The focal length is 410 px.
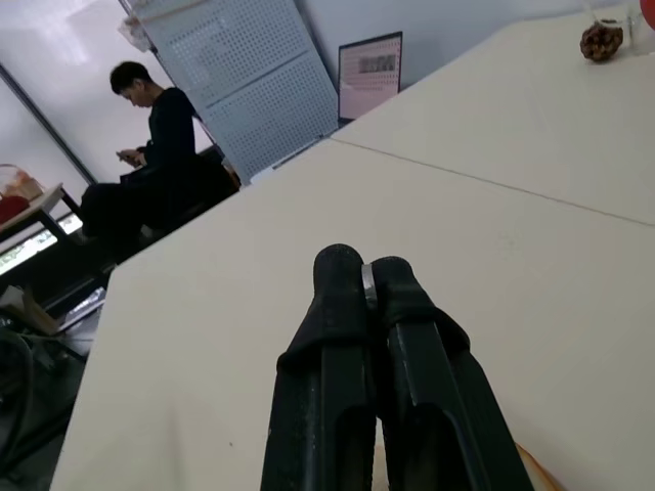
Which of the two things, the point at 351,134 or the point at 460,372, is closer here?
the point at 460,372

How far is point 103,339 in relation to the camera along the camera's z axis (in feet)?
1.41

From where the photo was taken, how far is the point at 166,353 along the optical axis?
0.35m

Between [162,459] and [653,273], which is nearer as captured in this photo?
[653,273]

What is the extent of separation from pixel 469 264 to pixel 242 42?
1.37 meters

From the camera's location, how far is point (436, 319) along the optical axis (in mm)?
72

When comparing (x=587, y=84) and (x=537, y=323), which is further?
(x=587, y=84)

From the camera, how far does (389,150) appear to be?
0.51 metres

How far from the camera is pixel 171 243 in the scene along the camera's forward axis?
597 millimetres

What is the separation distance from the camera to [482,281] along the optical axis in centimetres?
25.0

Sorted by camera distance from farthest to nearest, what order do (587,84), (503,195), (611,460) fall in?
(587,84)
(503,195)
(611,460)

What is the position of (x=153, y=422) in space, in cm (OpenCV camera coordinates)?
(-12.0, 12.6, 28.1)

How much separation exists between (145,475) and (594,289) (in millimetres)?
281

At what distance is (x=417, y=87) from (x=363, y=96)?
0.41 m

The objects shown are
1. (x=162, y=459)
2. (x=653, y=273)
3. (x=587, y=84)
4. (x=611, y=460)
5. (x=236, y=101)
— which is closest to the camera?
(x=611, y=460)

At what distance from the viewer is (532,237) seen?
262 mm

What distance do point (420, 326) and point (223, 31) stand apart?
1.52 meters

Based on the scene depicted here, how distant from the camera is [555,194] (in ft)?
0.94

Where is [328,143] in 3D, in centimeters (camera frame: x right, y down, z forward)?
(0.8, -16.4, 64.8)

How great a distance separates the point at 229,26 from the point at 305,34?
26.9cm

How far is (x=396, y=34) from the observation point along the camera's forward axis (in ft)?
3.00

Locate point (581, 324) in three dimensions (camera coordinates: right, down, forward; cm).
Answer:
(12.8, 3.9, 19.7)

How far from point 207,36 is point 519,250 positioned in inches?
54.64
